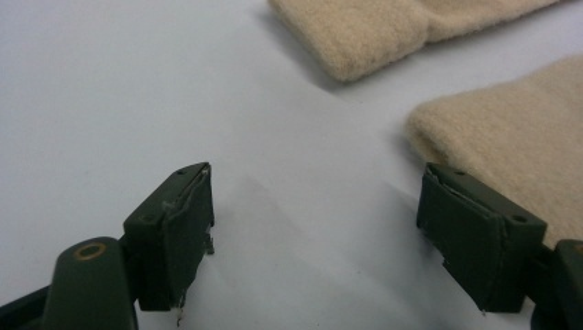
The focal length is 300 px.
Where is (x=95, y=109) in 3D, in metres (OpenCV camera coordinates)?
(-0.086, -0.024, 0.131)

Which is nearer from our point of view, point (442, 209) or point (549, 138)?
point (442, 209)

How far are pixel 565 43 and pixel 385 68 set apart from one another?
98 mm

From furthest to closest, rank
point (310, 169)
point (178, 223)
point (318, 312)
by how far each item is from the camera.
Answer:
point (310, 169)
point (318, 312)
point (178, 223)

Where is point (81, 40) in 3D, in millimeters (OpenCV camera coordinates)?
(-108, -64, 153)

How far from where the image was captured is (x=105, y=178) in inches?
4.51

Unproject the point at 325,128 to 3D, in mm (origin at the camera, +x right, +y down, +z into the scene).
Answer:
(14, -15, 125)

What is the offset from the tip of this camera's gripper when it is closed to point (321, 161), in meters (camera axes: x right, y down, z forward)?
(0.003, -0.008, 0.005)

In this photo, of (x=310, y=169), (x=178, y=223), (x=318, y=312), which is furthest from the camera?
(x=310, y=169)

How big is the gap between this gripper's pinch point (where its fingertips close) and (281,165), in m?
0.01

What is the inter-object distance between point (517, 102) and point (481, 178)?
0.04m

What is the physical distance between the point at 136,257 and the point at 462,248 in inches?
2.90

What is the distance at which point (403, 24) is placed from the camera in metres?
0.13

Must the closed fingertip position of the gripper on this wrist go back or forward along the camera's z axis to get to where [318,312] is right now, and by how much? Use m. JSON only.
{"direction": "back", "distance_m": 0.020}

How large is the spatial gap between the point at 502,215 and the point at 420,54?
11.0 cm

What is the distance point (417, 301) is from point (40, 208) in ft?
0.44

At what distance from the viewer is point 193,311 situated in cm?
9.2

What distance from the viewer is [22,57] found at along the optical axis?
0.487ft

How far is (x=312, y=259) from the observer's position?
0.10 metres

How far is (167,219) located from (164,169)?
5.9 centimetres

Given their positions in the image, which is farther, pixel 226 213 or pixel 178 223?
pixel 226 213

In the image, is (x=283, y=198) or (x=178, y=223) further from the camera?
(x=283, y=198)

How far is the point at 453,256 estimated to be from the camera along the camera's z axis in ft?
0.24

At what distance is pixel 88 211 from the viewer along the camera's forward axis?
0.355 feet

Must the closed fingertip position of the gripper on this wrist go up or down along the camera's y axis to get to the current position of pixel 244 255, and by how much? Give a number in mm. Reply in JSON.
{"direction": "down", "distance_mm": 24}

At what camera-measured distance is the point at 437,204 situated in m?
0.08

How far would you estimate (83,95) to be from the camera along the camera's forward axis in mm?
135
